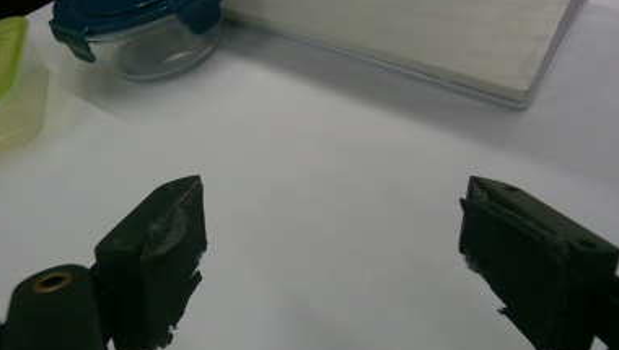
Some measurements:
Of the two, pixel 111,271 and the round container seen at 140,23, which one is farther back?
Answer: The round container seen at 140,23
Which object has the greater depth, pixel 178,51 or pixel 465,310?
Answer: Pixel 178,51
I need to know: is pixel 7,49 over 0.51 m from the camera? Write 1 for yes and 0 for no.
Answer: 0
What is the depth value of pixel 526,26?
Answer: 0.281 m
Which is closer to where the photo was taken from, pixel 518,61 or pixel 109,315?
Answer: Pixel 109,315
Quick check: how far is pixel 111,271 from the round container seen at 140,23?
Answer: 0.265 m
